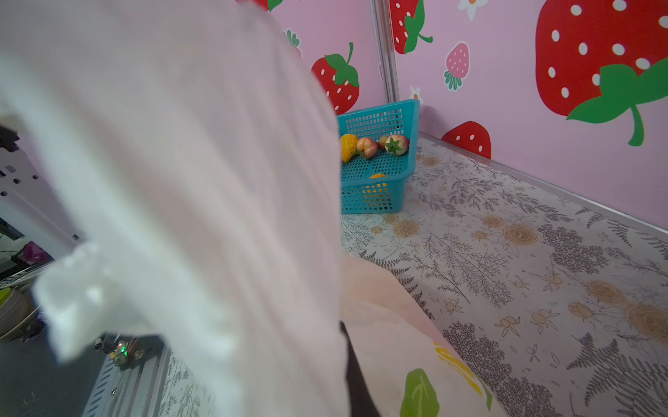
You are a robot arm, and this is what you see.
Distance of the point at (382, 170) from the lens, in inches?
~24.1 in.

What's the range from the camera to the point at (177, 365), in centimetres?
~38.5 cm.

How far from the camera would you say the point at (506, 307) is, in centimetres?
~30.0 cm.

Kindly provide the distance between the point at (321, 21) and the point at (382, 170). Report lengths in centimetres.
~41.1 cm.

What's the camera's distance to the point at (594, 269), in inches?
~11.8 in.

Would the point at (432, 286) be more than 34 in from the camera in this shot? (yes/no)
No.

